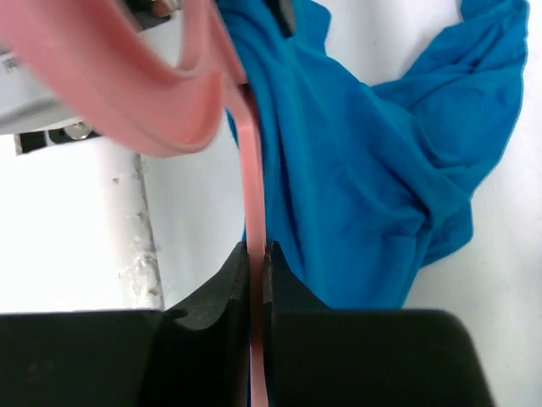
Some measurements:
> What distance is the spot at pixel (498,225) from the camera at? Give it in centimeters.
33.1
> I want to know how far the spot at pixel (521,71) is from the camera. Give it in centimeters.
31.2
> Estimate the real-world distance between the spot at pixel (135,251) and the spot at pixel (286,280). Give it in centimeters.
28.3
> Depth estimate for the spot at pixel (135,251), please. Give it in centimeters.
34.0
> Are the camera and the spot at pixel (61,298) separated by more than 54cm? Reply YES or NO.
NO
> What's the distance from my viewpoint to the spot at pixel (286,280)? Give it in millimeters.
97
